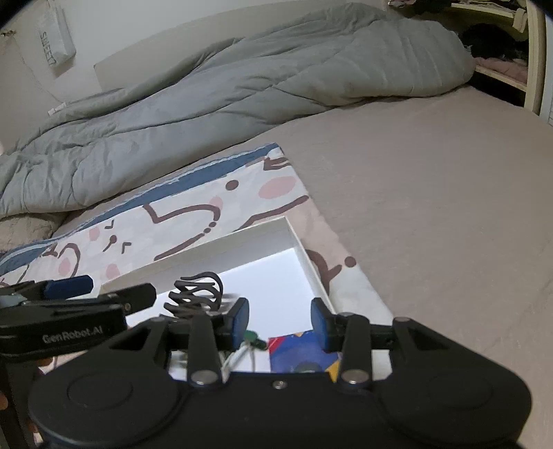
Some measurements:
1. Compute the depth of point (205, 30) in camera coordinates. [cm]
roughly 76.0 cm
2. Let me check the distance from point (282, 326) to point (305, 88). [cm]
roughly 58.1 cm
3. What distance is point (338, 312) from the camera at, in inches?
roughly 8.8 in
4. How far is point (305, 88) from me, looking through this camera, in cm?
roughly 57.9 cm
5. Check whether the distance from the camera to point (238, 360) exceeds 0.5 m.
no
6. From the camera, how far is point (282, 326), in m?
roughly 0.249 m
